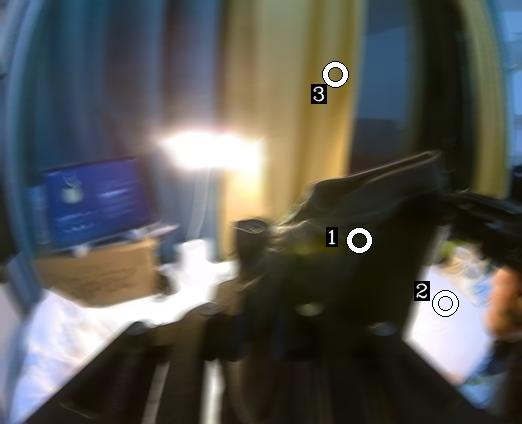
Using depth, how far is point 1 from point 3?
The distance is about 55.8 cm.
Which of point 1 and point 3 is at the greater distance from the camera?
Farther: point 3
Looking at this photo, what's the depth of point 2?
Point 2 sits about 44.1 cm away.
